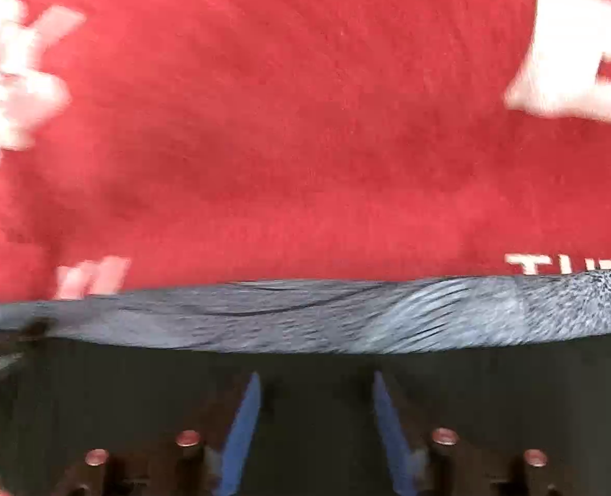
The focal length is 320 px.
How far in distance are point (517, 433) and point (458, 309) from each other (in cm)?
5.9

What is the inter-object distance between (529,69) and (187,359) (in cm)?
18.9

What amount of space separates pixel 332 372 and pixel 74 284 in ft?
0.634

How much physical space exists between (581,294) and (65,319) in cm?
28.3

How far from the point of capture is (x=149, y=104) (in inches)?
4.28

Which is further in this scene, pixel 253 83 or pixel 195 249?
pixel 195 249

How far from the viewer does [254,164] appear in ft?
0.472

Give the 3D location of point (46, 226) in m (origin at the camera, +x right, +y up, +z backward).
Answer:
(-0.199, 0.026, -0.186)

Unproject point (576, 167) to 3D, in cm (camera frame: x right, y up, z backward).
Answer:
(13.7, 4.8, -11.6)

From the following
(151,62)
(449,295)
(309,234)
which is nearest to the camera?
(151,62)

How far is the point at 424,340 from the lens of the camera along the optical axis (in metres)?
0.114

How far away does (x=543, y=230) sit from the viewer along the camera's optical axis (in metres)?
0.122

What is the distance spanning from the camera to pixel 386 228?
141 mm

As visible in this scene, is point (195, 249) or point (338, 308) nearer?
point (338, 308)

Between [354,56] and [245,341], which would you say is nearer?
[354,56]

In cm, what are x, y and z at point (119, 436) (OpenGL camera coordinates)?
(-9.6, -9.0, -12.0)

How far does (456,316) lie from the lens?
0.115m

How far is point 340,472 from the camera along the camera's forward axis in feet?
0.320

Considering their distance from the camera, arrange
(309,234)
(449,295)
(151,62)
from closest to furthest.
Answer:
(151,62), (449,295), (309,234)

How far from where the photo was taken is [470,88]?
0.321ft

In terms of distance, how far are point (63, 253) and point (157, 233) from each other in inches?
4.31

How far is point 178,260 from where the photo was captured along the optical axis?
6.41 inches

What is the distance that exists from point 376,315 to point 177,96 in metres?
0.117
